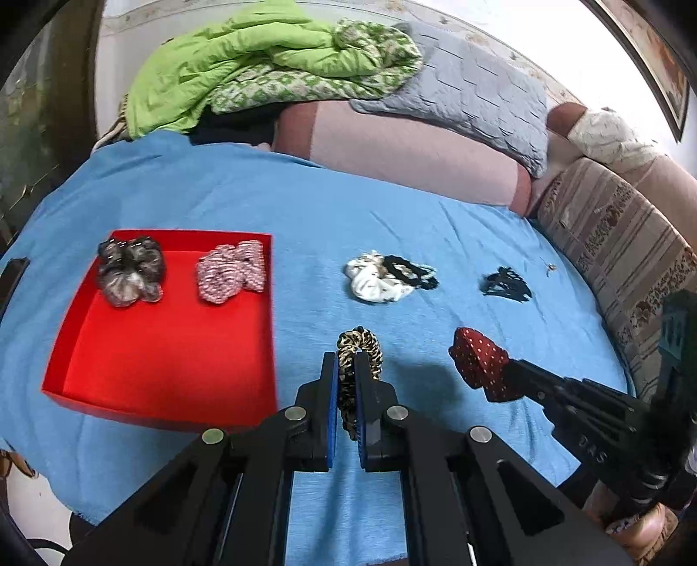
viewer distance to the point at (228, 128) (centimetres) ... 56.4
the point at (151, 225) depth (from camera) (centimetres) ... 32.2
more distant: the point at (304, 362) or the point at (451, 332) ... point at (451, 332)
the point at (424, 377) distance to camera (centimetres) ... 27.1
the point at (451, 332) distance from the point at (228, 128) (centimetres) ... 70.1
